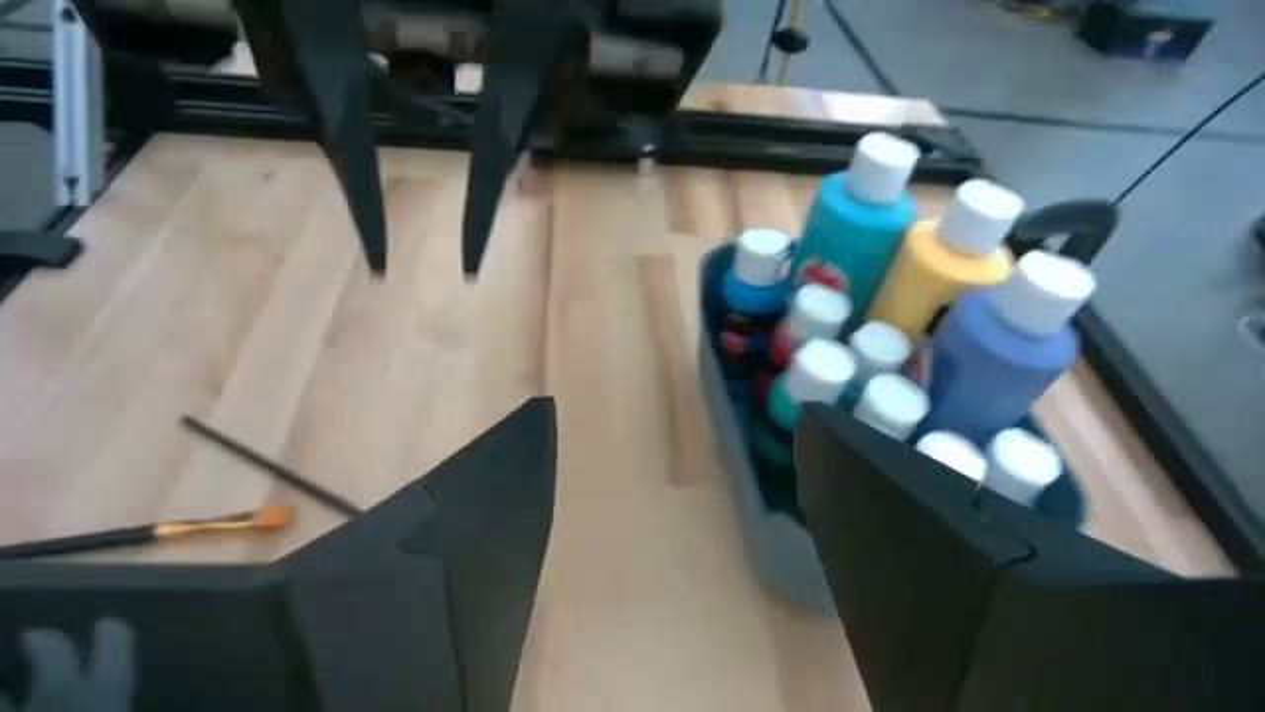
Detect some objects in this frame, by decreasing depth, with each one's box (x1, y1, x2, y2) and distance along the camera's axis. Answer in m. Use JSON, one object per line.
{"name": "blue paint bottle", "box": [717, 229, 791, 388], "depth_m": 0.352}
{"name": "paintbrush", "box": [0, 506, 295, 560], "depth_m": 0.313}
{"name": "red paint bottle", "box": [759, 285, 852, 398], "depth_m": 0.311}
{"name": "blue paint bottle", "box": [793, 133, 919, 318], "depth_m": 0.305}
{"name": "yellow paint bottle", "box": [868, 180, 1024, 344], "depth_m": 0.287}
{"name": "teal paint bottle", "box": [751, 338, 856, 477], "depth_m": 0.285}
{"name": "blue paint bottle", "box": [925, 251, 1095, 443], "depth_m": 0.254}

